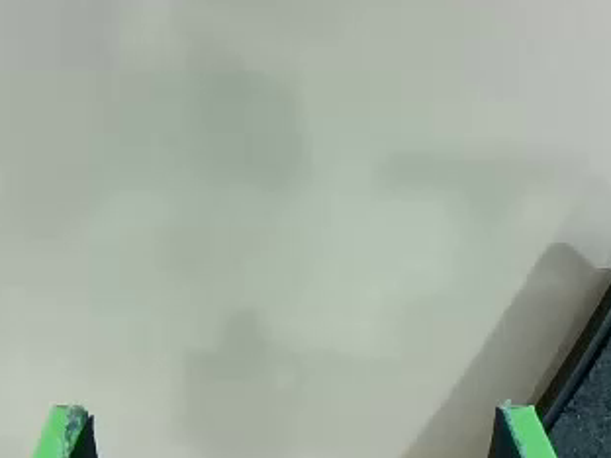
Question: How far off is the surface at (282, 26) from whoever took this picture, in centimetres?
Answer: The depth is 26.3 cm.

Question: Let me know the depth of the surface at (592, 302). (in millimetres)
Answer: The depth is 274 mm.

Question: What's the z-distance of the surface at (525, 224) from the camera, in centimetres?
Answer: Its depth is about 27.2 cm.

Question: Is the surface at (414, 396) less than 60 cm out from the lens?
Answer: Yes

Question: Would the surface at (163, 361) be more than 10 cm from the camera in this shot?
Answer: Yes

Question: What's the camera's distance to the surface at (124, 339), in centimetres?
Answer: I'd estimate 23.9 cm.

